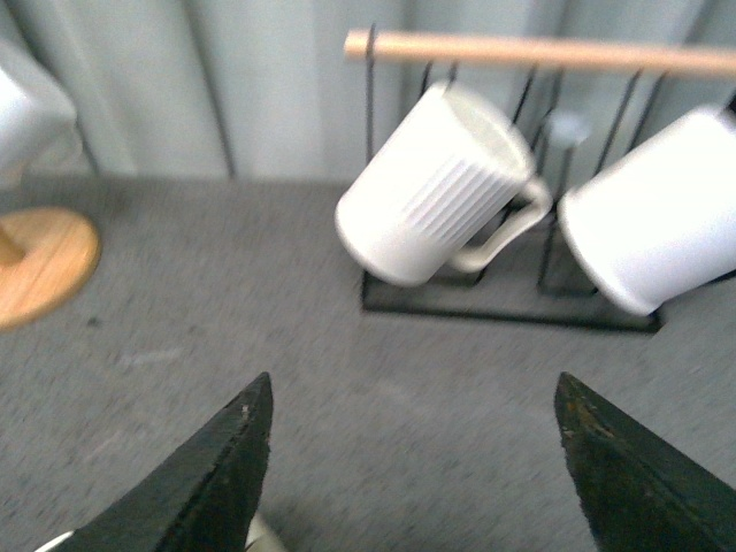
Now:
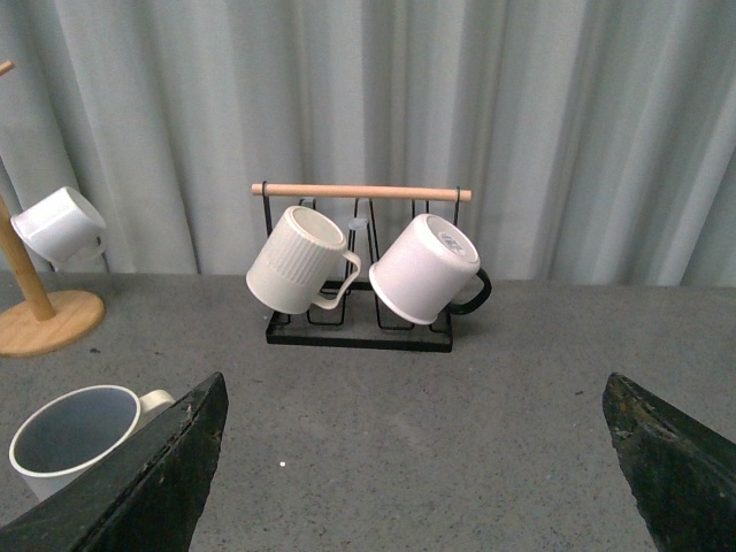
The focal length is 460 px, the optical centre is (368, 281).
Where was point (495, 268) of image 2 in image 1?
hidden
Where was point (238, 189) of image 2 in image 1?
[295, 39]
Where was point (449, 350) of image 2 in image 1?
[654, 328]
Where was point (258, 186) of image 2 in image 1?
[357, 41]
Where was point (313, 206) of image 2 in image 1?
[452, 77]
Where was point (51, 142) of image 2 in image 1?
out of view
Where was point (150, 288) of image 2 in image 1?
[163, 202]
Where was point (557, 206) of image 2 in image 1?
out of view
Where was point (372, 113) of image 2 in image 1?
out of view
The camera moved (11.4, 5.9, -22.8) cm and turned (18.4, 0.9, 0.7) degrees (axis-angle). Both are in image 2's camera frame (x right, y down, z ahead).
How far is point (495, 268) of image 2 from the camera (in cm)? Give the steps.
Same point in image 1: hidden, so can't triangulate
Estimated depth ≈ 71.2 cm
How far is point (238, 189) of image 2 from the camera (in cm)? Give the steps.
Same point in image 1: (295, 39)
Lens distortion: small
With the camera's turn undone = (295, 39) rotated by (-18.4, -0.9, -0.7) degrees = (294, 206)
Shift in x = 294 − 238 = 56 px
Pixels from centre = 294 − 368 = -74 px
Depth = (focal length × move right − pixels from centre × move ahead) ÷ shift = (460 × 11.4 − (-74) × (-22.8)) ÷ 56 = (5244 − 1687.2) ÷ 56 = 3556.8 ÷ 56 = 63.5 cm
